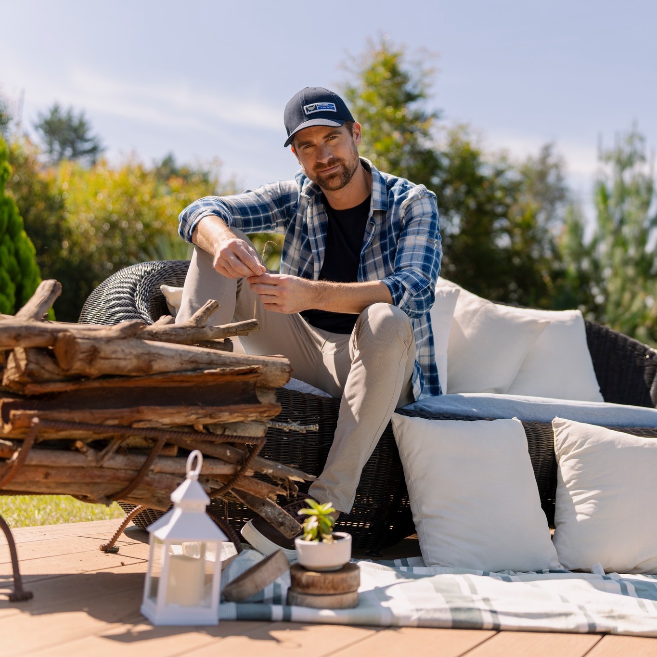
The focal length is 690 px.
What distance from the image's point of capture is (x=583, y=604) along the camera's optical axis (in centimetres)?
161

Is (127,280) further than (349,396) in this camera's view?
Yes

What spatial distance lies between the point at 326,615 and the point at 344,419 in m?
0.58

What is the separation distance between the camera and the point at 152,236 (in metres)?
6.80

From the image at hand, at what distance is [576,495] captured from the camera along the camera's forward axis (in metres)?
2.11

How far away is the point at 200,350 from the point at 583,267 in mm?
7476

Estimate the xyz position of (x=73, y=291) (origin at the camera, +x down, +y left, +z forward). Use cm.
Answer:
(-33, 227, 614)

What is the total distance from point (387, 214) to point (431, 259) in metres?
0.27

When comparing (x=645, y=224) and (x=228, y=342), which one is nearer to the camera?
(x=228, y=342)

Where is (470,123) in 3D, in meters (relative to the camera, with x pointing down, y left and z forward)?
(-2.54, -1.76, 8.56)

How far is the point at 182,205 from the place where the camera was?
6.99 metres

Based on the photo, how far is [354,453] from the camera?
1.84 m

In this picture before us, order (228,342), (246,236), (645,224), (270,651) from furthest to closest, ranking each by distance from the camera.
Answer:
1. (645,224)
2. (246,236)
3. (228,342)
4. (270,651)

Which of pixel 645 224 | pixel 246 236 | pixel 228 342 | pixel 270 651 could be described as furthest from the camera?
pixel 645 224

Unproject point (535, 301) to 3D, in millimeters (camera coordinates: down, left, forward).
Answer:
(-330, -2495, 8289)

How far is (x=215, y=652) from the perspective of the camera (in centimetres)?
119

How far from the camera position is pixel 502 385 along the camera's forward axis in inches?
117

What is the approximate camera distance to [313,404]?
6.40ft

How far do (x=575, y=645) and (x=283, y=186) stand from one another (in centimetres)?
174

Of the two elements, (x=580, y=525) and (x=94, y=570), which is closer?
(x=94, y=570)

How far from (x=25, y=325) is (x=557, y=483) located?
1661mm

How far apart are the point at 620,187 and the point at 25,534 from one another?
7.62 metres

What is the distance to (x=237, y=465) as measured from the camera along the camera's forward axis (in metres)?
1.63
